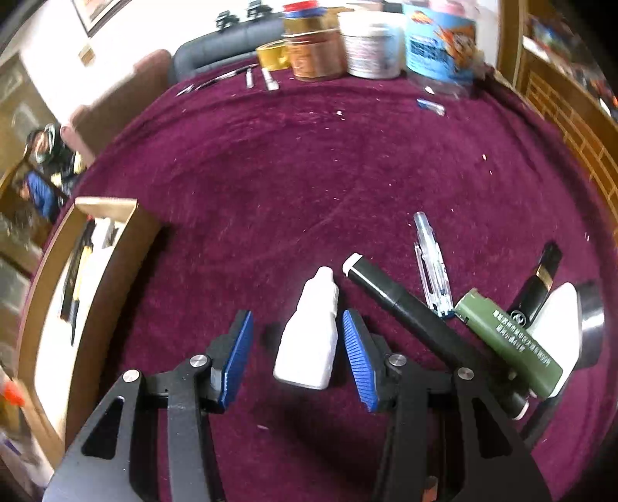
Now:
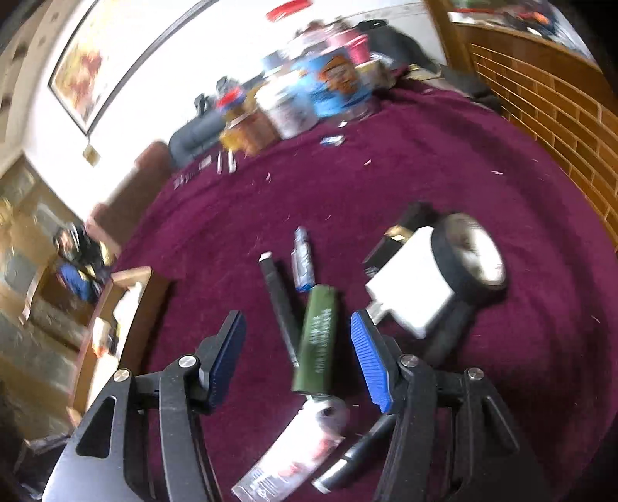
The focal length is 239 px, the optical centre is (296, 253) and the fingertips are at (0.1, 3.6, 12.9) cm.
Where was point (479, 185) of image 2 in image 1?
[578, 244]
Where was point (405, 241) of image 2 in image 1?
[550, 292]
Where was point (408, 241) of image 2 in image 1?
[555, 294]
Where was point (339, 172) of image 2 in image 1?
[447, 151]
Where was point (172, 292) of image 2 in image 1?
[164, 241]
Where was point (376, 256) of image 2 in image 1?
[526, 296]
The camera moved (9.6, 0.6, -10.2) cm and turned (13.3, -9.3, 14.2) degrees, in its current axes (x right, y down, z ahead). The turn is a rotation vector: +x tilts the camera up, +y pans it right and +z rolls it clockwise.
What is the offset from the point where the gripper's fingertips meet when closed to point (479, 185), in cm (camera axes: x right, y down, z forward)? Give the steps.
In image 1: (578, 244)
Lens distortion: too large to triangulate
Depth by eye ~ 16.2 cm
Right of the camera ~ 16.6 cm
Down from the camera ~ -6.2 cm
Offset = (right, down, depth) - fingertips = (16.6, -6.2, 16.2) - (0.1, 3.6, 12.9) = (16.5, -9.8, 3.3) cm
Between the fingers? no
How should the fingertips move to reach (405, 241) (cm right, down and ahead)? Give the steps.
In image 1: (550, 292)
Lens distortion: too large to triangulate
Depth by eye ~ 15.5 cm
Right of the camera ~ 7.6 cm
Down from the camera ~ -0.8 cm
Offset = (right, down, depth) - fingertips = (7.6, -0.8, 15.5) - (0.1, 3.6, 12.9) = (7.5, -4.4, 2.6) cm
Between the fingers? no
